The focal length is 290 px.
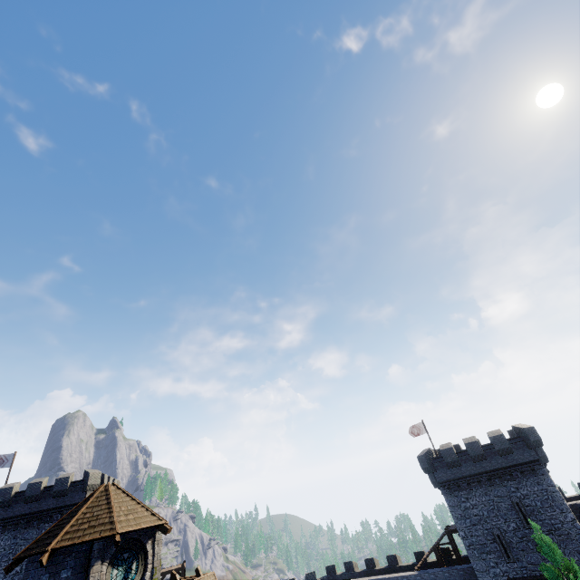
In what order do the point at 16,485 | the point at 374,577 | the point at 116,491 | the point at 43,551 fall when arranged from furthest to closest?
the point at 374,577, the point at 16,485, the point at 116,491, the point at 43,551

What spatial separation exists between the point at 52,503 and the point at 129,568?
91.1 feet

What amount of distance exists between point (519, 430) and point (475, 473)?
20.4 ft

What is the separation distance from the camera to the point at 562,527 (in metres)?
25.6

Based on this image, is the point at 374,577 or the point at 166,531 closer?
the point at 166,531

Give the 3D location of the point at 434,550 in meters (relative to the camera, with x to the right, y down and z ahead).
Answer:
(16.06, 28.95, 32.22)

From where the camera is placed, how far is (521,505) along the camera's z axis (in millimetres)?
27375

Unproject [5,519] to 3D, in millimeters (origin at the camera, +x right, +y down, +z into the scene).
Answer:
(-29161, 23580, 29766)

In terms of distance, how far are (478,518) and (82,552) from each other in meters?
33.9

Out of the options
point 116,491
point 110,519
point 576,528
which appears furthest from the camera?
point 576,528

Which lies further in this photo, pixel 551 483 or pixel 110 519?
pixel 551 483

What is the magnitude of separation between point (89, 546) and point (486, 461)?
112ft

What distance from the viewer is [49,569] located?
1176 centimetres

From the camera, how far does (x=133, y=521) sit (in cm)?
1360

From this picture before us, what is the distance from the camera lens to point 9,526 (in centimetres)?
2981

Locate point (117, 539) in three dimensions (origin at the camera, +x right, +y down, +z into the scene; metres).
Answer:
(-7.30, 10.55, 12.26)

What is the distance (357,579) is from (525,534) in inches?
772

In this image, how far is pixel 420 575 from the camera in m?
31.3

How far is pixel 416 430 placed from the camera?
39.7 metres

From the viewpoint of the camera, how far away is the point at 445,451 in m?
31.3

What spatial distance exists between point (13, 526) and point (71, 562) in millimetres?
29655

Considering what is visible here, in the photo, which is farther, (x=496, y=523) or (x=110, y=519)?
(x=496, y=523)

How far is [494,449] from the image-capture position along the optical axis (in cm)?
2973
